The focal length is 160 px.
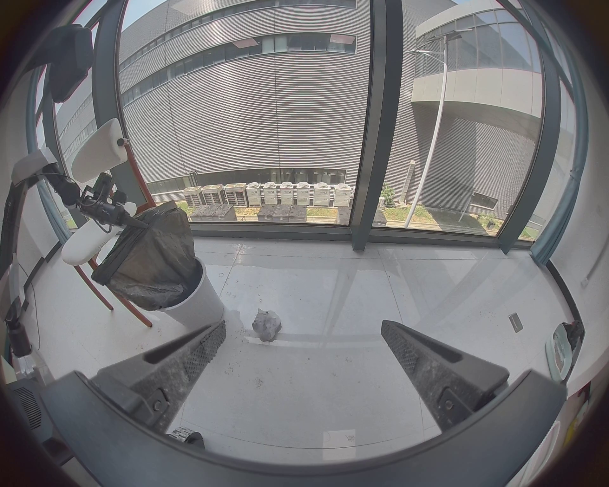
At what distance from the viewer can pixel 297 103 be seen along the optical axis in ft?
1.915

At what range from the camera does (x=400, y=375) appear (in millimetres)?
427

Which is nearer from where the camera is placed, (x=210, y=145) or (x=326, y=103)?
(x=326, y=103)

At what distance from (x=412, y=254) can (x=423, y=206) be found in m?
0.298

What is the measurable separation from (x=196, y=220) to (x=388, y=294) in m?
1.237

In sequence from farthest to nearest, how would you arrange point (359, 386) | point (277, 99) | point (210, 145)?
1. point (210, 145)
2. point (277, 99)
3. point (359, 386)

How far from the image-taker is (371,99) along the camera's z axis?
522 millimetres

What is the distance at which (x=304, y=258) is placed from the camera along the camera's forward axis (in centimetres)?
85.3

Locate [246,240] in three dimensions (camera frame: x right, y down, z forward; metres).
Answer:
(-0.344, -0.021, 0.961)

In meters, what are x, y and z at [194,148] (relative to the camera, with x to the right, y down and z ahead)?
(-0.586, -0.511, 0.706)

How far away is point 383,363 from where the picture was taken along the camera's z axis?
0.468 meters

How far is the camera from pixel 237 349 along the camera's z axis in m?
0.508

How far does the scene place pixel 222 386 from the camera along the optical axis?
0.403 metres

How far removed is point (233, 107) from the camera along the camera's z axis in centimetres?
58.9

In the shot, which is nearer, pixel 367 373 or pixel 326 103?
pixel 367 373

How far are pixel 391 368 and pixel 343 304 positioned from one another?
0.312 metres

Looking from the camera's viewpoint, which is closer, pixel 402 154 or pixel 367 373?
pixel 367 373

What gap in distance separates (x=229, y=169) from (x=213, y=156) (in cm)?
11.2

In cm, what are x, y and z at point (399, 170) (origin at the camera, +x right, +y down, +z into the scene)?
(48.9, -38.0, 73.0)

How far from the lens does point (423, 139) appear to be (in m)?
0.614

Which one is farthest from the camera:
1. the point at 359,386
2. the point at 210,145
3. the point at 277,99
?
the point at 210,145

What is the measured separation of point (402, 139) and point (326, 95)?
0.407 metres

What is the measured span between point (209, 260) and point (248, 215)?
0.350m
